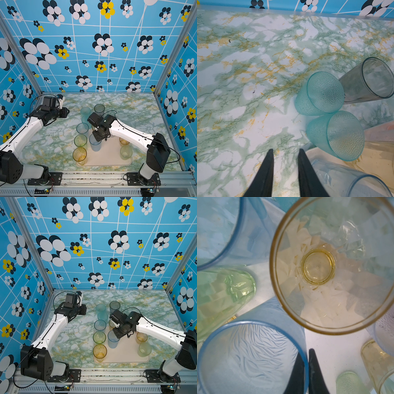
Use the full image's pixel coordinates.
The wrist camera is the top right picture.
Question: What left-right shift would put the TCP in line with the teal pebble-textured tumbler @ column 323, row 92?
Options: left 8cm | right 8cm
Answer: right 8cm

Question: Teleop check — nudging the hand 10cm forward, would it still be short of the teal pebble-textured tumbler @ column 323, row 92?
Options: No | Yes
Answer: Yes

